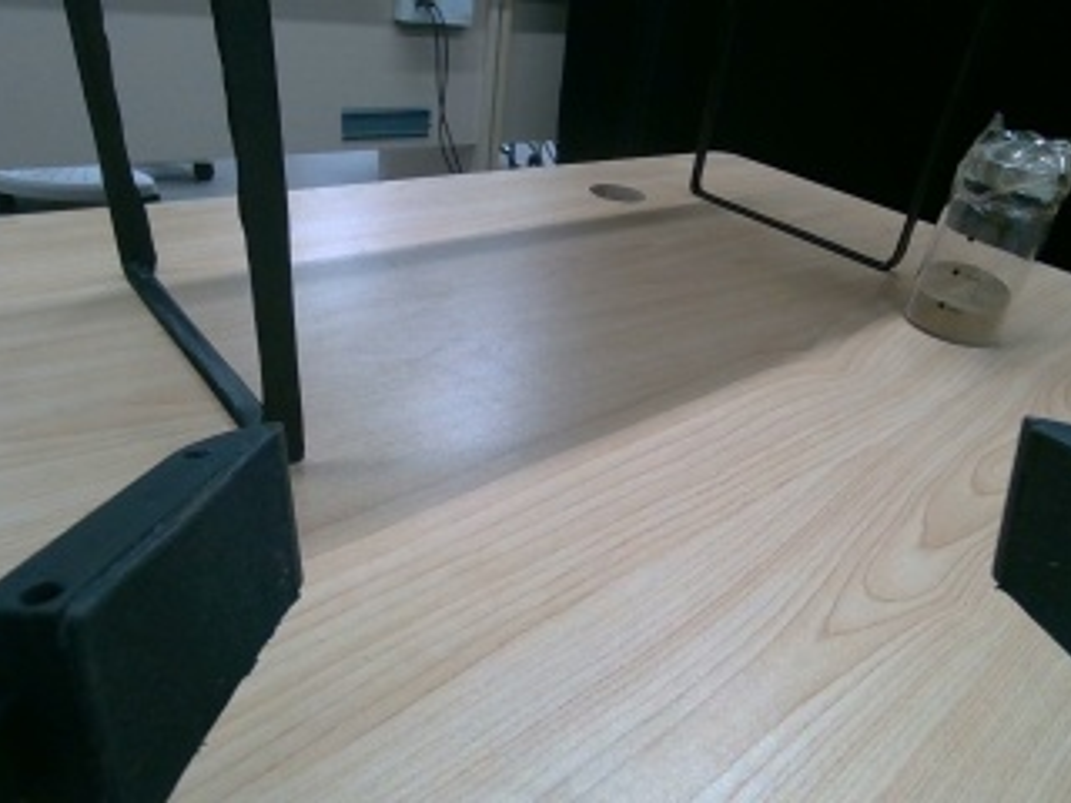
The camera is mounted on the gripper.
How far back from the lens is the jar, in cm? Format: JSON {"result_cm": 47.2}
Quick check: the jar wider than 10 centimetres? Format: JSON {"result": false}
